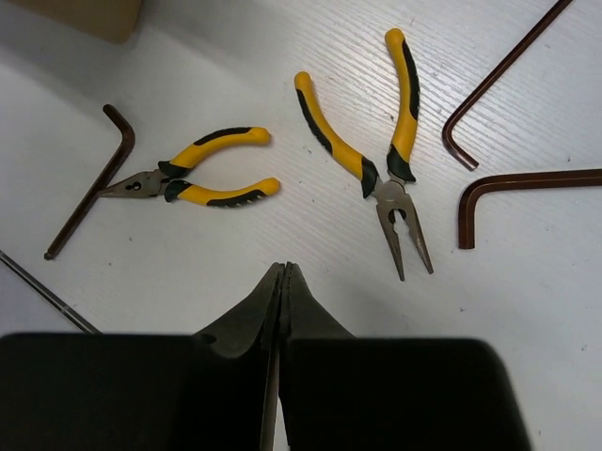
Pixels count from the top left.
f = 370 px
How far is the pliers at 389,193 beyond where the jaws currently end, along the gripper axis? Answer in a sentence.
Measured along the approach axis, the fingertips are short of the pliers at 389,193 by 3.7 inches.

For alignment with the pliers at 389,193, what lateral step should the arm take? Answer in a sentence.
Taken left-right from the claw, the pliers at 389,193 is located 2.5 inches to the right.

